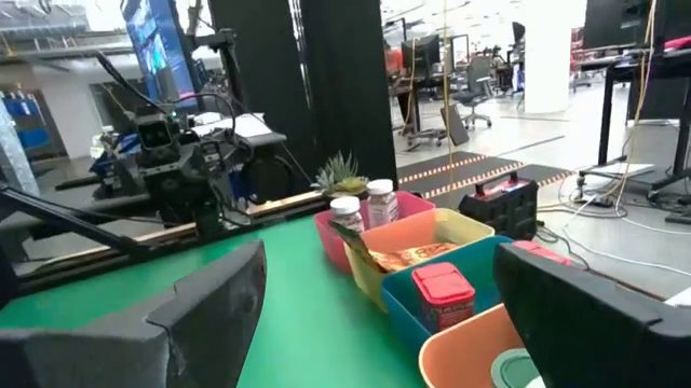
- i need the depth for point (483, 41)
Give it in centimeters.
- 493.5 cm
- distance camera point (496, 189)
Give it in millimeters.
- 2006 mm
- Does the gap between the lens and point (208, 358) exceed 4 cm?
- yes
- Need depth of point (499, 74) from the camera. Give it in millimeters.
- 5328 mm
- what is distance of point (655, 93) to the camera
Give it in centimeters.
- 308.3 cm
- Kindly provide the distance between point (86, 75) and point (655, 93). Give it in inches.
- 235.7 in
